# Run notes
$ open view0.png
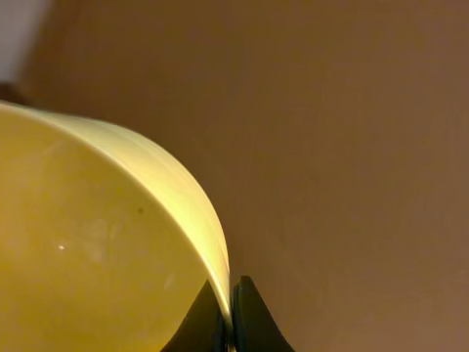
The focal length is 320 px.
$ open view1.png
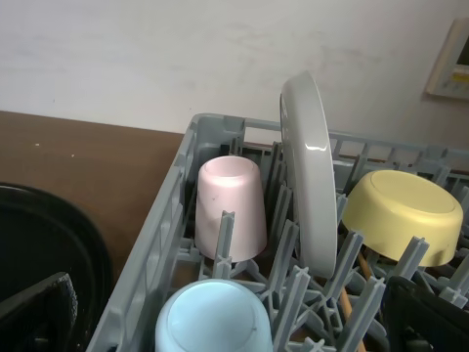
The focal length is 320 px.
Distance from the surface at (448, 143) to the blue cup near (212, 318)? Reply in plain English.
The segment joining the blue cup near (212, 318) and the surface at (448, 143) has a length of 63.9 cm.
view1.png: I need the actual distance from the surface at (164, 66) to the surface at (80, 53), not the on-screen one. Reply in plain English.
A straight line from the surface at (164, 66) to the surface at (80, 53) would be 15.0 cm long.
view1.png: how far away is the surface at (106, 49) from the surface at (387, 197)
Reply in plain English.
The estimated distance from the surface at (106, 49) to the surface at (387, 197) is 50.3 cm.
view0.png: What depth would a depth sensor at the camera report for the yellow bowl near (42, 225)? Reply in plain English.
The distance from the camera to the yellow bowl near (42, 225) is 13.8 cm.
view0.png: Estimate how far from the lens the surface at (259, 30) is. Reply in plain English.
The camera's distance to the surface at (259, 30) comes out to 33.1 cm.
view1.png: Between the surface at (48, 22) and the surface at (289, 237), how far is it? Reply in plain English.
The actual distance between the surface at (289, 237) and the surface at (48, 22) is close to 55.2 cm.
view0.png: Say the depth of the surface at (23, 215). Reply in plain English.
From the lens, the surface at (23, 215) is about 13.3 cm away.
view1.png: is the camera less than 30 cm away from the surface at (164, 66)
no
